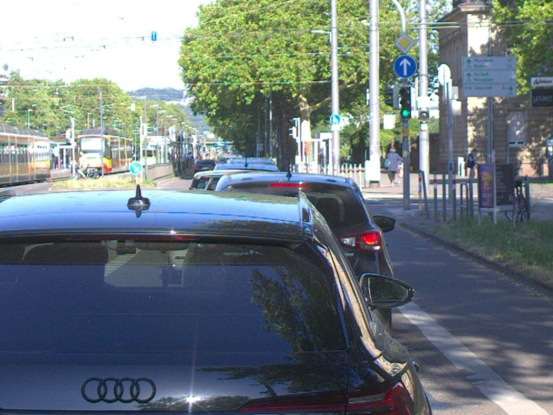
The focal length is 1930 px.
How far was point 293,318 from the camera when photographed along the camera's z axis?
5.52 meters

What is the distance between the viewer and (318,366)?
515 centimetres

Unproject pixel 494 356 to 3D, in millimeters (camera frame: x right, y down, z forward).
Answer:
(1779, 1208, 15873)

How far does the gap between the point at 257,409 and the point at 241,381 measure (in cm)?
12

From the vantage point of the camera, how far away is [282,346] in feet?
17.5

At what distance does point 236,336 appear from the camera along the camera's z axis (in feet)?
17.3

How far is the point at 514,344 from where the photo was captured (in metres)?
16.9

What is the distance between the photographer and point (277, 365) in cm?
521

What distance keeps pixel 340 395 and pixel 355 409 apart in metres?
0.07

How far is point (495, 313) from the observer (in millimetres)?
20339

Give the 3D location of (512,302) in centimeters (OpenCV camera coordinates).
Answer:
(265, 106, 2176)

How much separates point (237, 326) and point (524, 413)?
6.95m

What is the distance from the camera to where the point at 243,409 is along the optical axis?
5.17 meters

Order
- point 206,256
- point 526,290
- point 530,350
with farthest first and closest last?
point 526,290 > point 530,350 > point 206,256

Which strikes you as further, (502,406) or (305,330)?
(502,406)

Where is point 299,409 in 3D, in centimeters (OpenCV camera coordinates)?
(6, 54, 520)

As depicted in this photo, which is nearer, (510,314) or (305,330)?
(305,330)

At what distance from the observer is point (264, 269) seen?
5651 millimetres

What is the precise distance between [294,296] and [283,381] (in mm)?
283

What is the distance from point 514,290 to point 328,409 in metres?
18.7

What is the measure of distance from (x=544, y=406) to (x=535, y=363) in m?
2.77

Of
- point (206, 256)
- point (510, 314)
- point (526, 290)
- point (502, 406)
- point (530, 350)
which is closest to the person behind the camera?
point (206, 256)

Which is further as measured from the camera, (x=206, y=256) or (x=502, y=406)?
(x=502, y=406)
